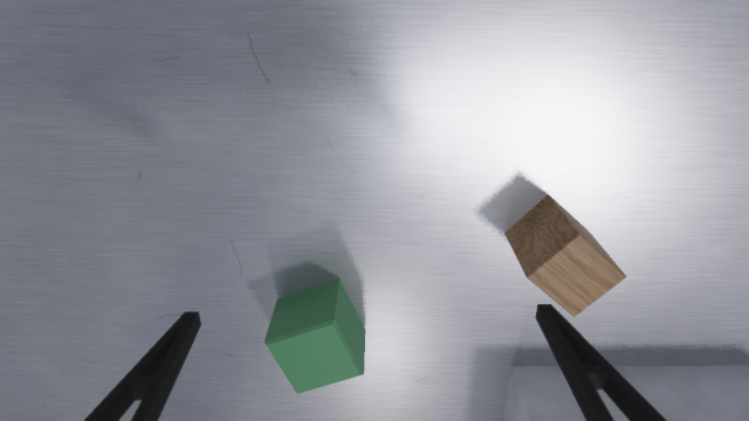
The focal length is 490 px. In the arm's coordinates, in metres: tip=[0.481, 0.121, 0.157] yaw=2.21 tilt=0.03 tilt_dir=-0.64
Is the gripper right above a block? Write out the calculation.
Block: at (317, 337)
Spot straight below the gripper: (371, 191)
Offset right in the image ≈ -0.027 m
Offset up in the image ≈ -0.060 m
Image right, in the arm's axes = (cos(yaw), sin(yaw)) = (cos(2.21), sin(2.21)) = (-0.597, 0.803)
Image up, in the arm's axes = (-sin(yaw), cos(yaw)) = (-0.803, -0.597)
Move = offset right × image right + offset up × image up = -0.027 × (-0.597, 0.803) + (-0.060) × (-0.803, -0.597) = (0.064, 0.014) m
Goal = tip + move = (0.481, 0.121) + (0.064, 0.014) = (0.545, 0.135) m
Distance to move = √(0.064² + 0.014²) = 0.066 m
Lined up (within 0.02 m)? 0.066 ≥ 0.02, so no
